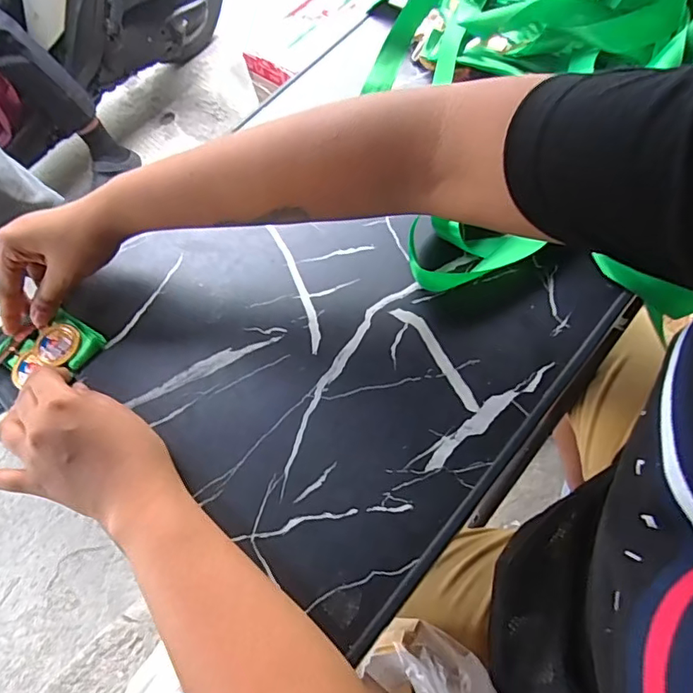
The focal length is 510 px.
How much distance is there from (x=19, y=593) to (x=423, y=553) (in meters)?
1.059

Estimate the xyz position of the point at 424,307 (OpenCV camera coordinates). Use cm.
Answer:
(6.1, -3.0, 39.8)

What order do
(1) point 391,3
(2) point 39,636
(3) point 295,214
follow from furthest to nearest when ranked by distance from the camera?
(2) point 39,636 → (1) point 391,3 → (3) point 295,214

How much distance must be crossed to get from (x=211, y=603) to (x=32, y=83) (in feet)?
4.990

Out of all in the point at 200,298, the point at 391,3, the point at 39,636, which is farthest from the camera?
the point at 39,636

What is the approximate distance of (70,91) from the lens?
1.374 meters

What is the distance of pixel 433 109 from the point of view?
28.2 cm

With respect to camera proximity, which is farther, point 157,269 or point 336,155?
point 157,269

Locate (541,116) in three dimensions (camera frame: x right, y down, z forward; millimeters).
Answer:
(93, -110, 245)

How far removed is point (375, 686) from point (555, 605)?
16.6 cm

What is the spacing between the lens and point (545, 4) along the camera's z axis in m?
0.402

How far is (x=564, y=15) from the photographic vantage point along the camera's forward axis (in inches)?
15.95

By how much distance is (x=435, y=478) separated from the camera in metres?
0.339

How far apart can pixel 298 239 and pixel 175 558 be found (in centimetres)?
26.3

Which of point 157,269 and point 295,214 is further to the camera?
point 157,269

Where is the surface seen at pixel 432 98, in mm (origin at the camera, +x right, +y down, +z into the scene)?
(47, -137, 284)

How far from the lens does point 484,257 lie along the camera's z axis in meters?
0.399

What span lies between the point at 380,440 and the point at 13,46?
1.427 m

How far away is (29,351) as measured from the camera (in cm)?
42.6

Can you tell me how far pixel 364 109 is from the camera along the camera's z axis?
11.48 inches

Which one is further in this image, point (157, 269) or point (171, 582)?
point (157, 269)

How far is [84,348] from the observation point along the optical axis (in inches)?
16.46

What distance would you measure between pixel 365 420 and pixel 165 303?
0.204 m
